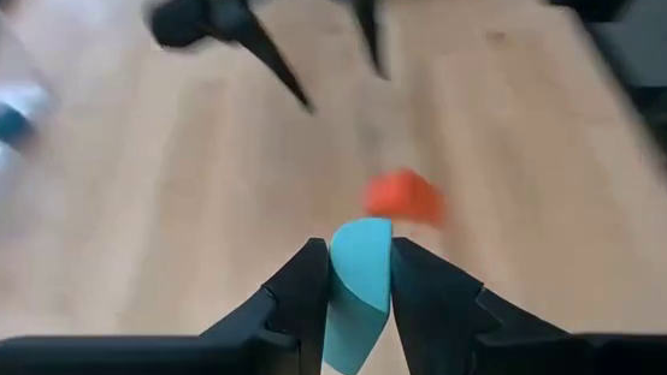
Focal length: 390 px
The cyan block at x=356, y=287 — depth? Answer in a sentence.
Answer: The depth is 9.6 centimetres.
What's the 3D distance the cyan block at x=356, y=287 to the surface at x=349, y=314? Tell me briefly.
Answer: About 0.8 centimetres, straight-line.
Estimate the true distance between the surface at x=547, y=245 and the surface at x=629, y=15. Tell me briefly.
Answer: About 32.4 centimetres.
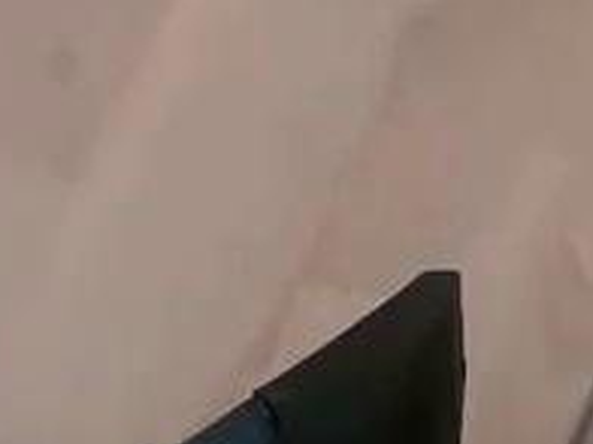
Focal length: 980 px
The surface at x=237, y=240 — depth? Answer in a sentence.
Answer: The depth is 32.6 centimetres.
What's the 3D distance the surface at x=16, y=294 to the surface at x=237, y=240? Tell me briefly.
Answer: About 8.4 centimetres, straight-line.
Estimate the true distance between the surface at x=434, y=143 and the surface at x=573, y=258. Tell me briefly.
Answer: About 5.6 centimetres.
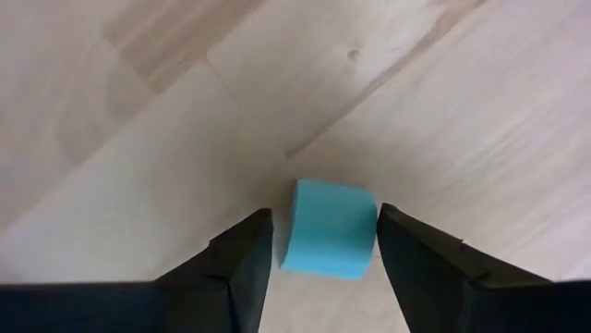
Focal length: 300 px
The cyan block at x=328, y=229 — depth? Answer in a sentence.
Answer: The depth is 9.7 centimetres.
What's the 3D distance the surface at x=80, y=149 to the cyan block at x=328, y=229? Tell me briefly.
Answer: About 9.3 centimetres, straight-line.
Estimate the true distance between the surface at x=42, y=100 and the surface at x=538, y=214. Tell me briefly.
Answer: About 19.7 centimetres.
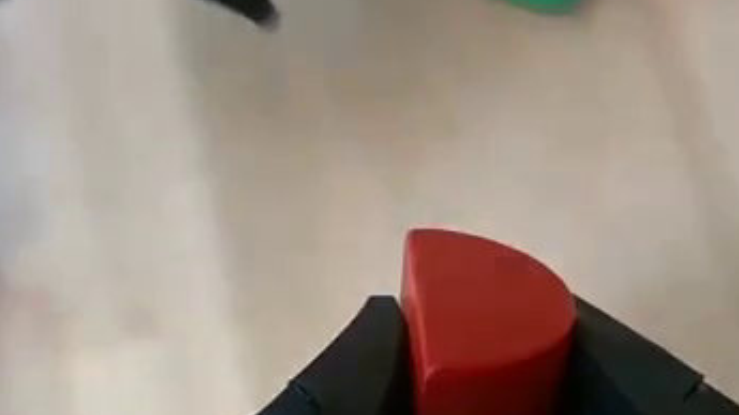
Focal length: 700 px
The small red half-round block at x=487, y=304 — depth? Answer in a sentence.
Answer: The depth is 8.8 centimetres.
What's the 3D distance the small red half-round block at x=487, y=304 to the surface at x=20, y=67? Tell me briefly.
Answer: About 36.0 centimetres, straight-line.
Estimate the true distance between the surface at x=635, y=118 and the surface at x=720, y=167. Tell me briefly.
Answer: About 3.2 centimetres.
